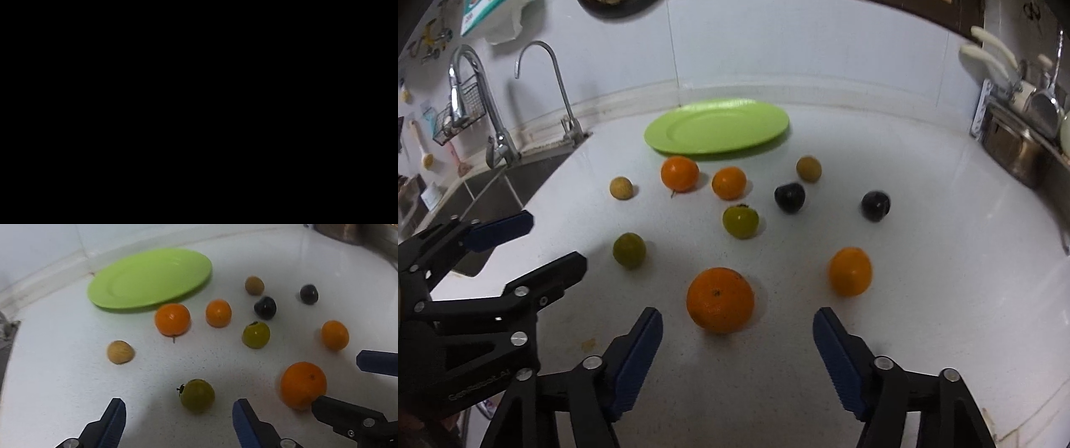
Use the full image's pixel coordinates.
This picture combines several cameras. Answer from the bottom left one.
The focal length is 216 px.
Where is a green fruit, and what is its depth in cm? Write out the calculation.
Position in the image: (197, 395)
Endpoints: (189, 380), (204, 411)
Size in the image = √((204 - 189)² + (411 - 380)²) = 34 px
Real size ≈ 2.8 cm
Distance = focal length · real size / size in the image = 216 · 2.8 / 34 = 17.8 cm
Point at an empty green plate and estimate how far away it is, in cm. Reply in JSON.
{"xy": [150, 277], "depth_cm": 36.5}
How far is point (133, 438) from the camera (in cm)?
16.6
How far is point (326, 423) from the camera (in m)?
0.103
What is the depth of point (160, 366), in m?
0.220
